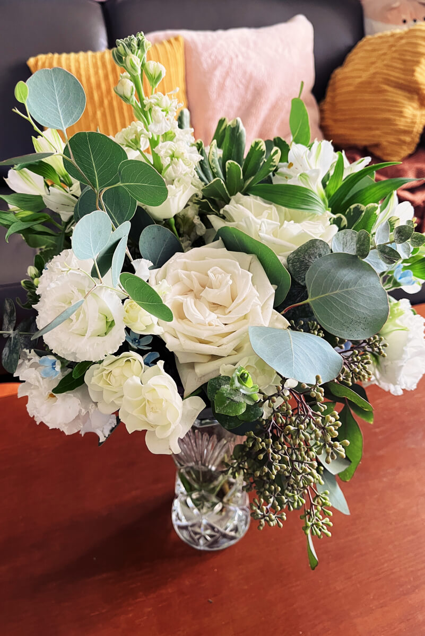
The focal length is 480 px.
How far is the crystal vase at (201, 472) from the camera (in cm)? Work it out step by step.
Endpoints: (205, 410), (222, 549)
Actual size ≈ 18.8 cm
Size in pixels = √((222 − 205)² + (549 − 410)²) = 140 px
Depth = focal length × actual size / size in pixels = 480 × 18.8 / 140 = 64.5 cm
